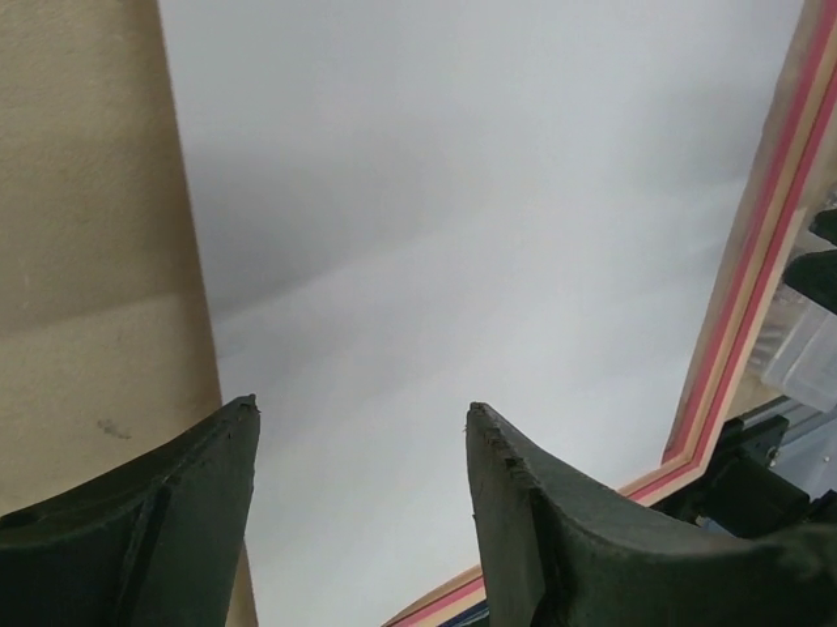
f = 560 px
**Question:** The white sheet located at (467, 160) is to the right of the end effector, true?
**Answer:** Yep.

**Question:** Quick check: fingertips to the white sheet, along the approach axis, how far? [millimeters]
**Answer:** 104 millimetres.

